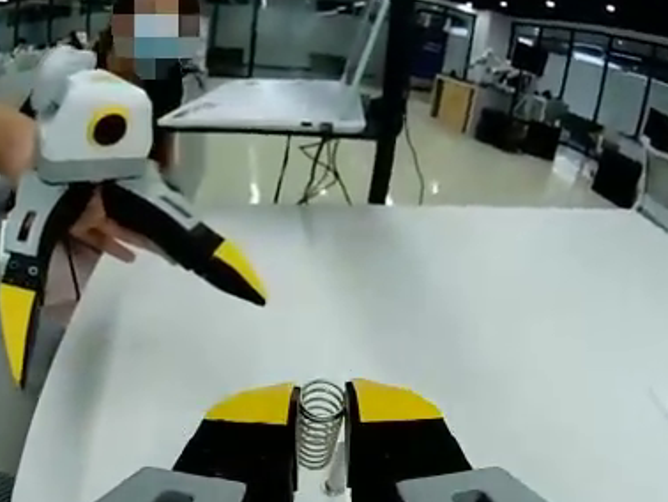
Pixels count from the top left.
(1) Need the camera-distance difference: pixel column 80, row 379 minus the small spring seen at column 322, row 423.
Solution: 128 millimetres
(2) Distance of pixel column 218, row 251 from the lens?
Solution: 238 millimetres
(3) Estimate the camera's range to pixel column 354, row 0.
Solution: 4750 millimetres
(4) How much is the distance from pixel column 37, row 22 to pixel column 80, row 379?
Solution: 6519 millimetres
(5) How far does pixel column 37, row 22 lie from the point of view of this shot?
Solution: 3576 millimetres
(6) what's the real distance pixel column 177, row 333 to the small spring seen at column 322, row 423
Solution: 242 millimetres
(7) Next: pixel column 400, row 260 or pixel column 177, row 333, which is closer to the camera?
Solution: Pixel column 177, row 333
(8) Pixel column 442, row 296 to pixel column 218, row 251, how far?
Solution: 271 millimetres
